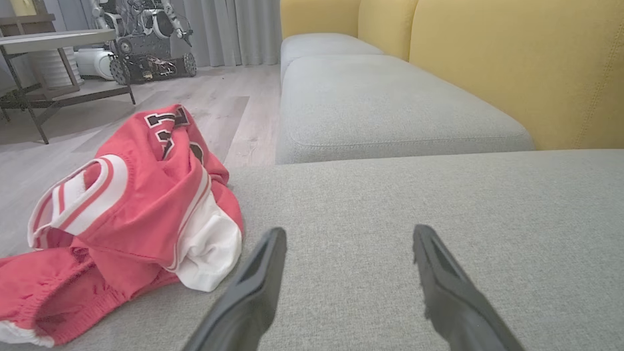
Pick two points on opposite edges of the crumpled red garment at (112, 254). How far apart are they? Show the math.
Actual size ≈ 24.5 cm
Edge pixels: (13, 343), (219, 161)
Size in pixels = √((219 - 13)² + (343 - 161)²) = 275 px
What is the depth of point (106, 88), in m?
2.556
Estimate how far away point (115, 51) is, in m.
2.629
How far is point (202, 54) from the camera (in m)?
3.340
